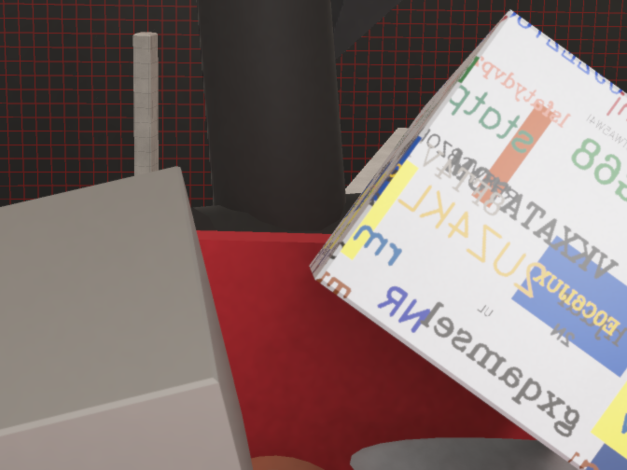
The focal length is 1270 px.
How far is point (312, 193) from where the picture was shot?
0.58 meters

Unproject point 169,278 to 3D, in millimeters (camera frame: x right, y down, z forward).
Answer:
(-29, 9, 252)

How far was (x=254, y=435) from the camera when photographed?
1.418 ft

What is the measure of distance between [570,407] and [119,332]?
0.09 meters

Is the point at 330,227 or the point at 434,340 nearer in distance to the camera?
the point at 434,340

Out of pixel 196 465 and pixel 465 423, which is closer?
pixel 196 465

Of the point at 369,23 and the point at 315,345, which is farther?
the point at 369,23

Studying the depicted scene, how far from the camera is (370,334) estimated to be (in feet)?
1.39

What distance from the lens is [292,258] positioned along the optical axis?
41.7cm

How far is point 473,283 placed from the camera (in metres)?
0.24

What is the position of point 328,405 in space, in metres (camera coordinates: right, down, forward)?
(0.005, 0.057, 0.429)

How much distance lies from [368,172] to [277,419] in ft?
3.29

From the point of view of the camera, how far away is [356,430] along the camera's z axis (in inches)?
16.98

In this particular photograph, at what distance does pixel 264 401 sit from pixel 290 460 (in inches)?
2.50

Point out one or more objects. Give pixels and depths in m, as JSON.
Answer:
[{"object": "box", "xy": [555, 258], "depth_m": 0.237}]

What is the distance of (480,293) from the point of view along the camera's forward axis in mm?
237

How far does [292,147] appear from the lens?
579 millimetres

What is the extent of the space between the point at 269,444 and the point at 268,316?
0.149ft
